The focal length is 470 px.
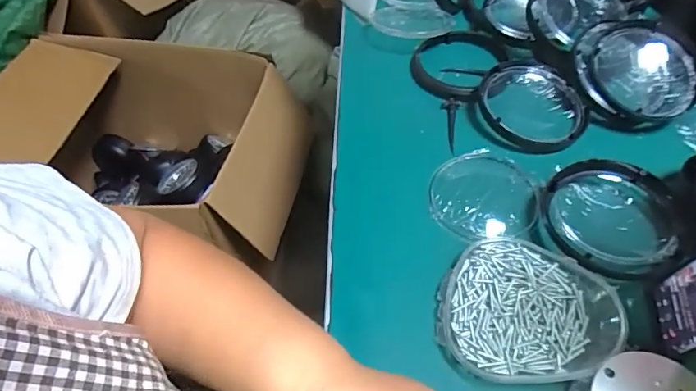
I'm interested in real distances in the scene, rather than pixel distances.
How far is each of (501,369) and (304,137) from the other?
919mm

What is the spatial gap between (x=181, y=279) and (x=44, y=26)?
132.8cm

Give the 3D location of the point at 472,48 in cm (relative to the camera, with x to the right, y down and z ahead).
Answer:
(18.6, -21.8, 69.3)

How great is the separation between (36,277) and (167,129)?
1.180 m

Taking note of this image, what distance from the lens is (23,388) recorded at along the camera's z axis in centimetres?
21.8

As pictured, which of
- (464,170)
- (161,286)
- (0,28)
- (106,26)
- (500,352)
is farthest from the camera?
(106,26)

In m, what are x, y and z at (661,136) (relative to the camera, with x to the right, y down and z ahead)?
(0.391, -0.073, 0.567)

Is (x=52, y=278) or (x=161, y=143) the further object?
(x=161, y=143)

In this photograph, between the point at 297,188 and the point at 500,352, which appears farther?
the point at 297,188

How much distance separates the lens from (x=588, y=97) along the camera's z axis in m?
0.584

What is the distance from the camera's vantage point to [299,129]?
1212 mm

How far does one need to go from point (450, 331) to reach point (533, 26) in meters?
0.452

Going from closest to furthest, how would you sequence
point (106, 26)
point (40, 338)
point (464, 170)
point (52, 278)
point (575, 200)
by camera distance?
point (40, 338) → point (52, 278) → point (575, 200) → point (464, 170) → point (106, 26)

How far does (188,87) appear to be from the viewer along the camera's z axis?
1244 mm

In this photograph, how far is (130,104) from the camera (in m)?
1.317

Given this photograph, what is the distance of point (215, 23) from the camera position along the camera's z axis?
1.528 metres

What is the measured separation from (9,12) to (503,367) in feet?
5.243

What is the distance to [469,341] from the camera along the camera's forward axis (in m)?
0.398

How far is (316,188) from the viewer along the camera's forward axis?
114.3 cm

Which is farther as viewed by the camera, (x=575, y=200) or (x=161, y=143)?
(x=161, y=143)

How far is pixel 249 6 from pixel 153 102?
0.484 metres

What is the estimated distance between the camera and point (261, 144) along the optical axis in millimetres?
1198

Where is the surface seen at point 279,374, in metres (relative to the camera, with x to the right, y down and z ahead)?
(-0.042, 0.112, 0.289)
